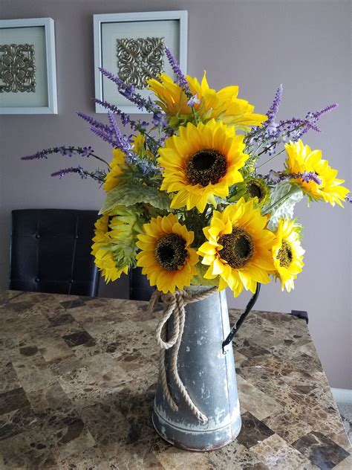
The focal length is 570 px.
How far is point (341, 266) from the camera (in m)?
2.15
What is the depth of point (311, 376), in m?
1.36
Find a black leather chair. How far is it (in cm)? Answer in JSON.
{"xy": [53, 251], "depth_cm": 221.3}
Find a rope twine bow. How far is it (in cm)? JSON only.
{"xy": [175, 340], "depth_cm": 108.6}
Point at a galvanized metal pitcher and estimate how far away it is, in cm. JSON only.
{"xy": [201, 380], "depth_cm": 111.1}
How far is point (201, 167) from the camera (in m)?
1.01
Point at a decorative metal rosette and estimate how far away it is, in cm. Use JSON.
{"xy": [139, 59], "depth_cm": 212.5}
